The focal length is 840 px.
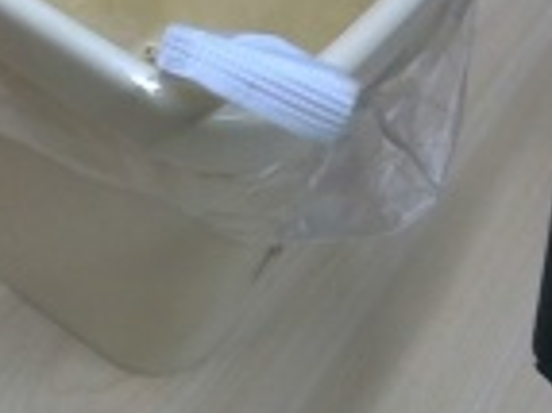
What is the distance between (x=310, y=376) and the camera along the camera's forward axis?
0.302 m

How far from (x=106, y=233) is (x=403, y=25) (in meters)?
0.093

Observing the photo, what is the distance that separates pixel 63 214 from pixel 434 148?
11.1cm

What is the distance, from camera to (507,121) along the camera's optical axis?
1.297ft

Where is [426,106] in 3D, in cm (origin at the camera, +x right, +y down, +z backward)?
(4.4, -3.0, -25.9)

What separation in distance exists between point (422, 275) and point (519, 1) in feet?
0.608

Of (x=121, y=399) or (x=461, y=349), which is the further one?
(x=461, y=349)

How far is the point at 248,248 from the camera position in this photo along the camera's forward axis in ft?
0.757

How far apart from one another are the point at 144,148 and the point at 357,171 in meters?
0.076

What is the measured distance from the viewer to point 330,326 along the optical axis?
0.316 m

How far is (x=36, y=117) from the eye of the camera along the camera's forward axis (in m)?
0.191

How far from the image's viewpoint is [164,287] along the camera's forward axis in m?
0.235

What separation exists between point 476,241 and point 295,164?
0.590 feet

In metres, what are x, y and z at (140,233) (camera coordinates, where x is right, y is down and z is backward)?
(-0.035, 0.007, -0.214)

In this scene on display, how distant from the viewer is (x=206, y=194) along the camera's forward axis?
0.189 metres

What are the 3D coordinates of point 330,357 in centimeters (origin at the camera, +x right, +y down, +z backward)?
(1.8, 5.4, -30.9)

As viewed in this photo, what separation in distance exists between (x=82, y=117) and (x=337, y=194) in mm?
74

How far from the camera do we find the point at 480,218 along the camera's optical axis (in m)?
0.360

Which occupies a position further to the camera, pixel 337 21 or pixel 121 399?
pixel 337 21

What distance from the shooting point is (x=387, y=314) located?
0.324 metres
